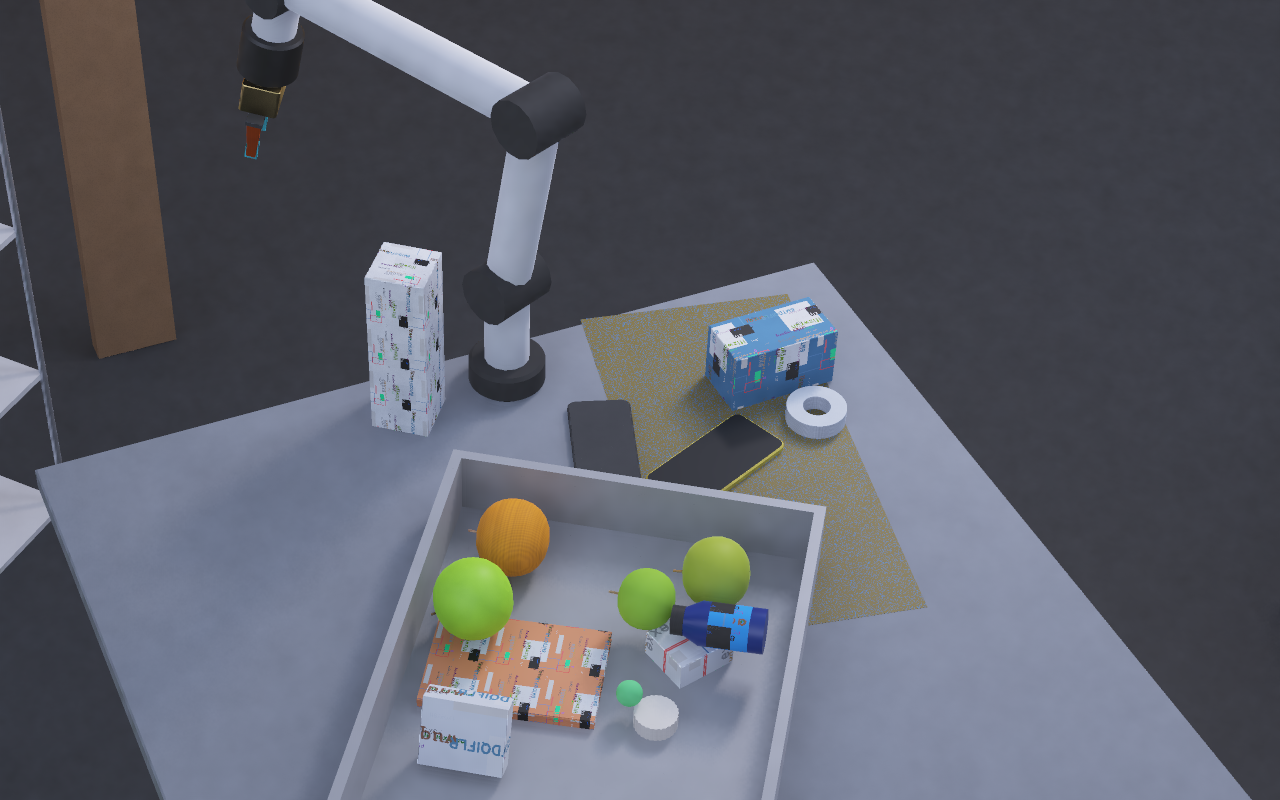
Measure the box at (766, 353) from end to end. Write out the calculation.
True size ≈ 15.8 cm
Opposite edges: (705, 372), (837, 333)
Size in the image = sqrt((837 - 705)^2 + (372 - 333)^2) = 138 px
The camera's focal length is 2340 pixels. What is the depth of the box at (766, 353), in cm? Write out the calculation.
Distance = focal length * true size / size in the image = 2340 * 15.8 / 138 = 267.9 cm
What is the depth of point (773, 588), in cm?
245.6
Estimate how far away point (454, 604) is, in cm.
231.8
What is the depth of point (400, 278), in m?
2.484
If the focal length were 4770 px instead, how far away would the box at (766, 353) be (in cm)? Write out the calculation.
Distance = focal length * true size / size in the image = 4770 * 15.8 / 138 = 546.1 cm
